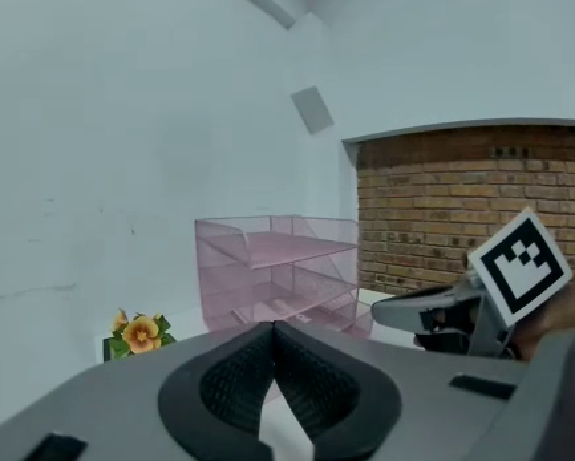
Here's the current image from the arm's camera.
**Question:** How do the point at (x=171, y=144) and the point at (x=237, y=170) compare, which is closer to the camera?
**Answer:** The point at (x=171, y=144) is nearer.

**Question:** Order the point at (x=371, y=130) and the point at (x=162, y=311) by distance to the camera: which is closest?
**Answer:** Looks like the point at (x=162, y=311).

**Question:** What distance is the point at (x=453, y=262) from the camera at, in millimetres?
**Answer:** The point at (x=453, y=262) sits about 788 mm away.

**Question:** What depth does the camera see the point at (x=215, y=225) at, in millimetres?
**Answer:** Maybe 311 mm.

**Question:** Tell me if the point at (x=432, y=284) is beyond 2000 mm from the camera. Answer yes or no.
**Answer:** No.

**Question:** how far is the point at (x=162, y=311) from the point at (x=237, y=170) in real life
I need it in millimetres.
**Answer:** Straight line: 513 mm.

